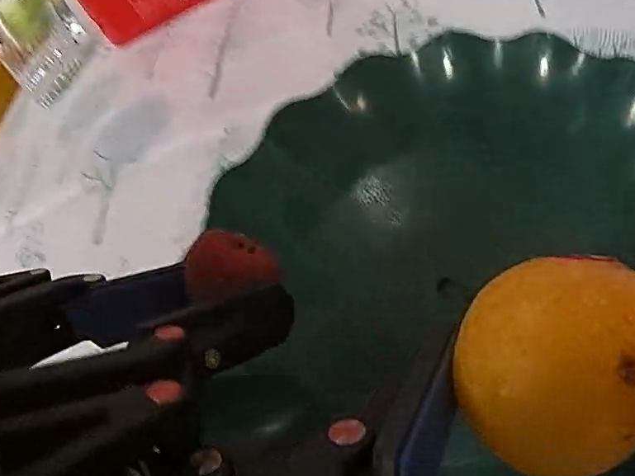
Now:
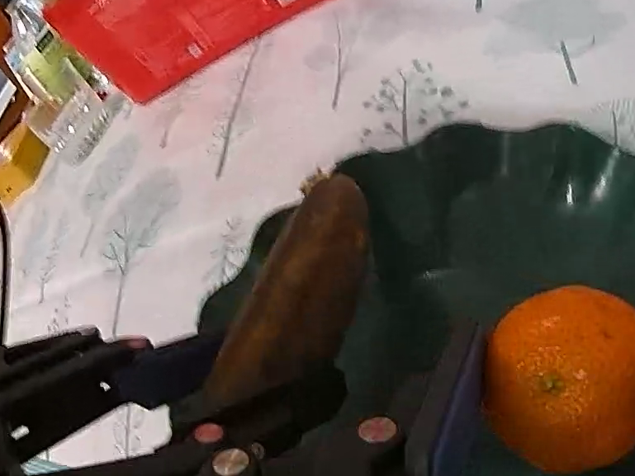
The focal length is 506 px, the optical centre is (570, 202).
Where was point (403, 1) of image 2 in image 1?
out of view
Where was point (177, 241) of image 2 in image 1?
[171, 151]
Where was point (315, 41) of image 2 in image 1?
out of view
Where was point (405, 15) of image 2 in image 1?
out of view
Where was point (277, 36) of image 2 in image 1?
out of view
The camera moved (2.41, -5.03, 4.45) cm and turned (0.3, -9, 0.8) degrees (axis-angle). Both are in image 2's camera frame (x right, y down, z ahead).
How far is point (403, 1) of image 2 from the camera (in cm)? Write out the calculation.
Match in image 1: out of view, so can't triangulate
Depth by eye ≈ 30.8 cm
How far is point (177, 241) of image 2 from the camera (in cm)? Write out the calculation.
Match in image 1: (171, 151)
Lens distortion: too large to triangulate
Depth by eye ≈ 23.2 cm
